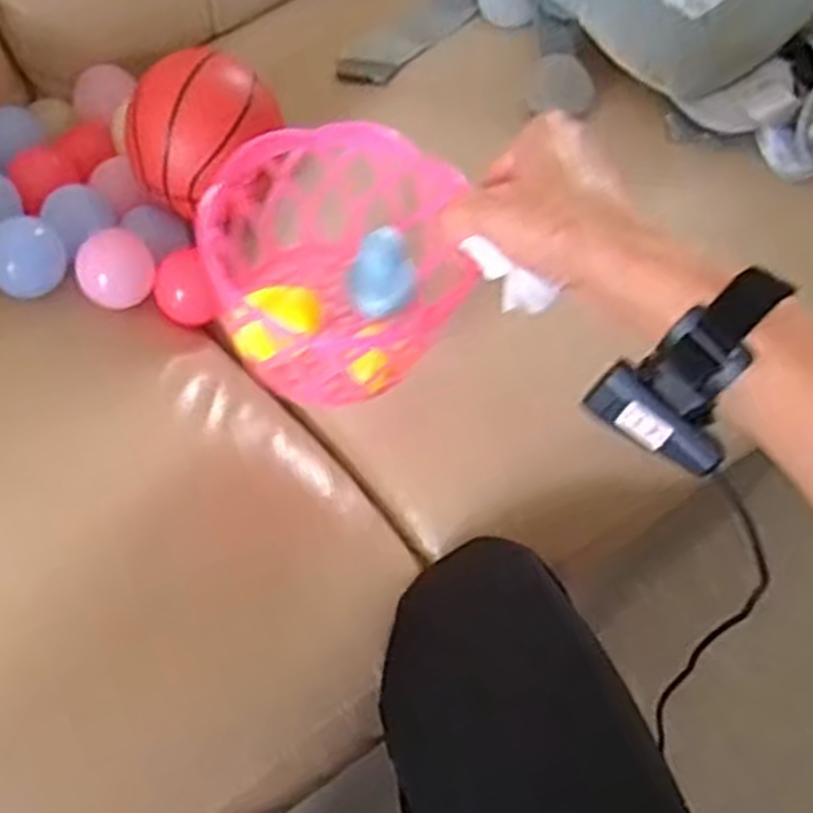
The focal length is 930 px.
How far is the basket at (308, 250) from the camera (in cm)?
55.1
